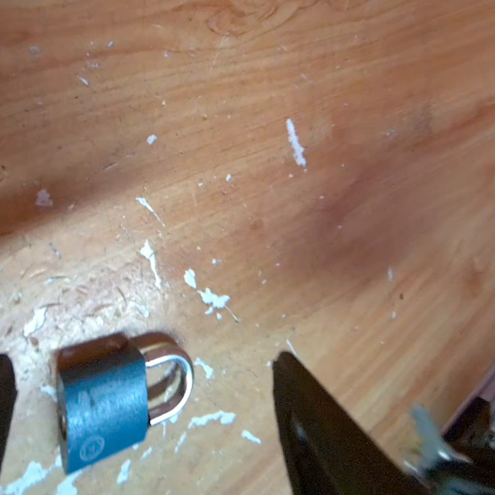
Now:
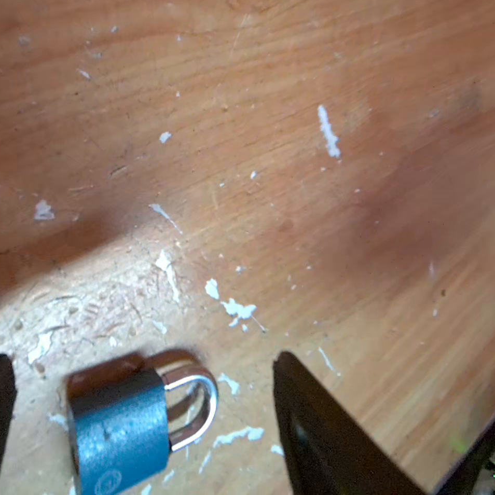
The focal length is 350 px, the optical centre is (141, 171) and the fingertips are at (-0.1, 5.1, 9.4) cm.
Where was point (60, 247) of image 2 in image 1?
[57, 231]
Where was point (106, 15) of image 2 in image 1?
[104, 31]
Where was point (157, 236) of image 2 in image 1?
[142, 227]
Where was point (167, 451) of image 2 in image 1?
[146, 425]
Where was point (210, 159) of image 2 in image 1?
[191, 161]
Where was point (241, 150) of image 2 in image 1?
[218, 154]
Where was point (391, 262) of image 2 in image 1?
[353, 265]
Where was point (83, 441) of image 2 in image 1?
[71, 407]
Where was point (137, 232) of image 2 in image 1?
[124, 222]
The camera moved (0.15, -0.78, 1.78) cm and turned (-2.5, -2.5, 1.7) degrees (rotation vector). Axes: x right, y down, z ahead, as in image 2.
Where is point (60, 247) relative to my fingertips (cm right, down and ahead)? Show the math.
In image 1: (57, 231)
Lens distortion: small
Without the rotation = (57, 231) rotated by (2.5, 2.5, -1.7) degrees = (75, 217)
Shift in y = 217 - 247 = -30 px
Pixels from centre = 217 - 171 = 46 px
Depth = (focal length · move down - pixels from centre · move ahead) / shift = (350 · (-0.78) - 46 · 1.78) / (-30) = (-273 - 81.88) / (-30) = -354.88 / (-30) = 11.8 cm
Right of the camera ≈ -2.7 cm
Down from the camera ≈ 2.4 cm
Offset = (right, down, depth) - fingertips = (-2.7, 2.4, 11.8) - (-0.1, 5.1, 9.4) = (-2.6, -2.7, 2.4) cm
Between the fingers? no
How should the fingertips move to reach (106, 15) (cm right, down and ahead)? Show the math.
In image 1: (104, 31)
Lens distortion: small
Without the rotation = (104, 31) rotated by (2.5, 2.5, -1.7) degrees = (114, 15)
Shift in x = 114 - 106 = 8 px, too small to triangulate
Depth ≈ 11.7 cm
Right of the camera ≈ -1.2 cm
Down from the camera ≈ -4.9 cm
Offset = (right, down, depth) - fingertips = (-1.2, -4.9, 11.7) - (-0.1, 5.1, 9.4) = (-1.1, -10.0, 2.3) cm
Between the fingers? no
